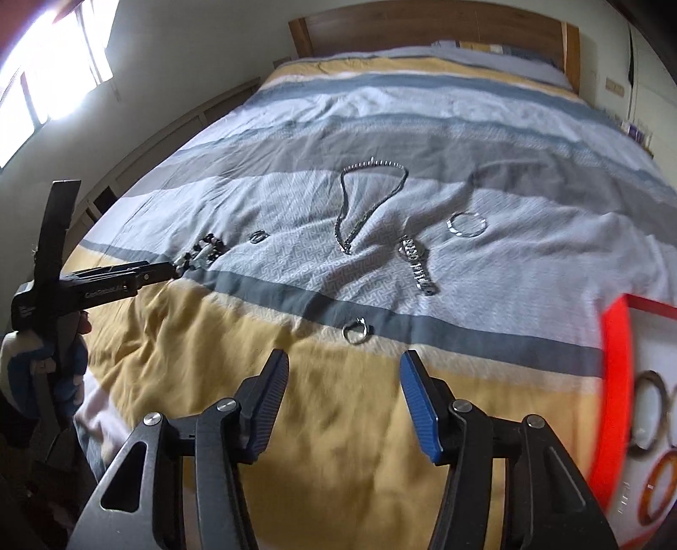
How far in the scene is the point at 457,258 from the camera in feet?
0.701

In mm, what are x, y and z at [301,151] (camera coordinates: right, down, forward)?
(-72, -228, 390)

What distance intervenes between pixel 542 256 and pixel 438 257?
0.104 m

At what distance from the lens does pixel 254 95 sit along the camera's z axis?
1.025 metres

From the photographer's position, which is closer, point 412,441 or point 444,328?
point 412,441

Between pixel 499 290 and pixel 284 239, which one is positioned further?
pixel 284 239

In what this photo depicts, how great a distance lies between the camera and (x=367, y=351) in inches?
7.11

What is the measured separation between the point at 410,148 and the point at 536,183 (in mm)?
188

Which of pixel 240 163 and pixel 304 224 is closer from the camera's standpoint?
pixel 304 224

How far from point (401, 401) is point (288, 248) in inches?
6.89

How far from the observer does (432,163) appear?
305mm

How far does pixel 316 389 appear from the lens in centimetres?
17.1

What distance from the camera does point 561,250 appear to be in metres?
0.185

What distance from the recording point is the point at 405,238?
9.40 inches

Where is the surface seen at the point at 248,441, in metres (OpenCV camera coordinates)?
(-0.027, 0.043, 0.061)

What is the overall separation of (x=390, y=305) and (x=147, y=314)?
26.4 cm

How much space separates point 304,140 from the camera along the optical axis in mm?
421
